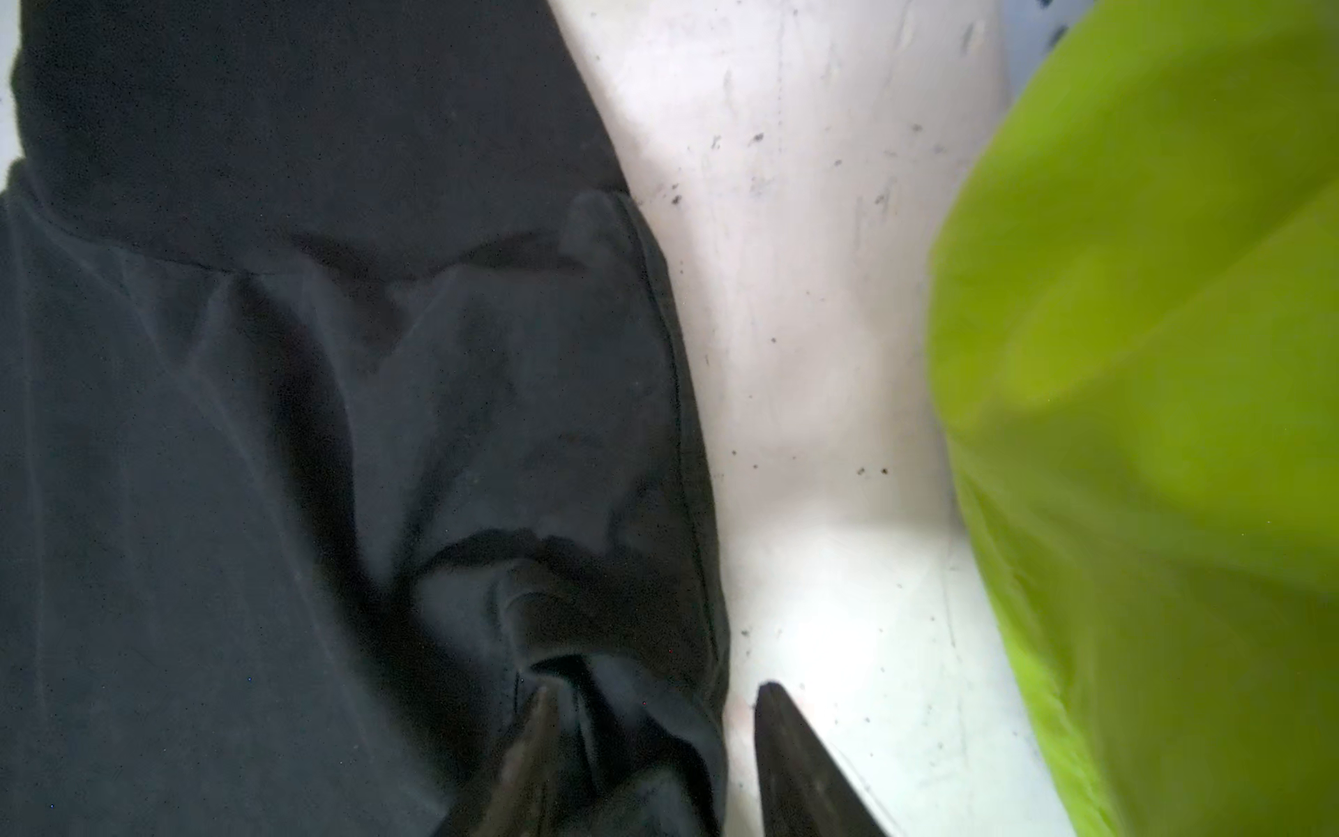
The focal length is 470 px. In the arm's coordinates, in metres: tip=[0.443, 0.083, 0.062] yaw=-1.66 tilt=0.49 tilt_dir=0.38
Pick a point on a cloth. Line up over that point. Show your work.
Cloth: pixel (356, 501)
Going straight down, the gripper lands at: (687, 616)
Error right in the picture ~ -0.100 m
Error up in the picture ~ 0.031 m
Picture right, in the arm's axes = (cos(yaw), sin(yaw)) = (cos(-1.66), sin(-1.66)) = (-0.089, -0.996)
Picture up, in the arm's axes = (-sin(yaw), cos(yaw)) = (0.996, -0.089)
Move = error right * picture right + error up * picture up = -0.100 * (-0.089, -0.996) + 0.031 * (0.996, -0.089) = (0.040, 0.097) m
Goal = tip + move = (0.443, 0.083) + (0.040, 0.097) = (0.483, 0.180) m
Length of the move = sqrt(0.040**2 + 0.097**2) = 0.105 m
Lined up before moving (within 0.02 m)? 0.105 >= 0.02, so no
